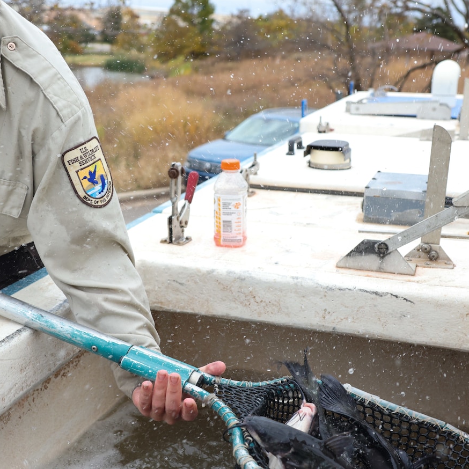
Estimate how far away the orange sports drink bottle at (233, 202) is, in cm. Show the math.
Edge pixels: (232, 158), (229, 247)
Physical span ≈ 29.5 cm
Apparent span = √((232 - 229)² + (247 - 158)²) = 89 px
Focal length ≈ 730 px
Distance from the camera = focal length · physical span / apparent span = 730 · 29.5 / 89 = 242.0 cm
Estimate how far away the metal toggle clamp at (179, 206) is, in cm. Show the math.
Edge pixels: (180, 163), (169, 243)
Physical span ≈ 27.3 cm
Apparent span = √((180 - 169)² + (243 - 163)²) = 81 px
Distance from the camera = focal length · physical span / apparent span = 730 · 27.3 / 81 = 246.0 cm
